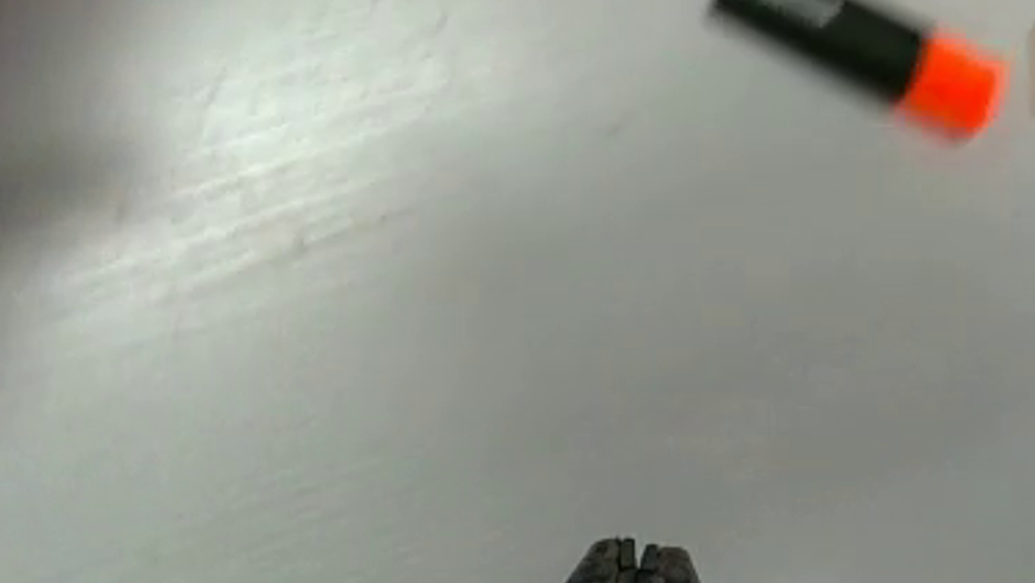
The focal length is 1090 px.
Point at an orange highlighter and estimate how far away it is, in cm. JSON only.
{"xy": [931, 75], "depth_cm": 36.9}
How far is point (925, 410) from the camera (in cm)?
39.1
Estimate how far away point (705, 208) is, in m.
0.359
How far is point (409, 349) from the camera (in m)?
0.329
